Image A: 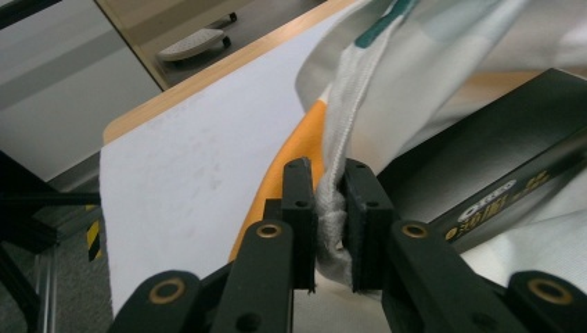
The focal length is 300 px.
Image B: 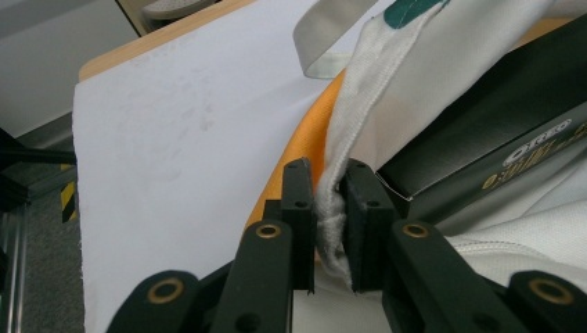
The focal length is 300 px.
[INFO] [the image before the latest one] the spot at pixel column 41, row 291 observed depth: 105cm
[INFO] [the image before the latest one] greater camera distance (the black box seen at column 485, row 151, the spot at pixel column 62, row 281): The spot at pixel column 62, row 281
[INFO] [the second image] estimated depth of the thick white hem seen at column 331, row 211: 9cm
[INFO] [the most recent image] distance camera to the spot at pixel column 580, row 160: 18cm
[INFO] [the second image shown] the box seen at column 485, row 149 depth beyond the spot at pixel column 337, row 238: 5cm
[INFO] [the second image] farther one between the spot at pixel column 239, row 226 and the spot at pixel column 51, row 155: The spot at pixel column 51, row 155
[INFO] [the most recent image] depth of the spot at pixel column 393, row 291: 7cm
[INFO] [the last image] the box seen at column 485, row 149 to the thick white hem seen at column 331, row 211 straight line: 9cm
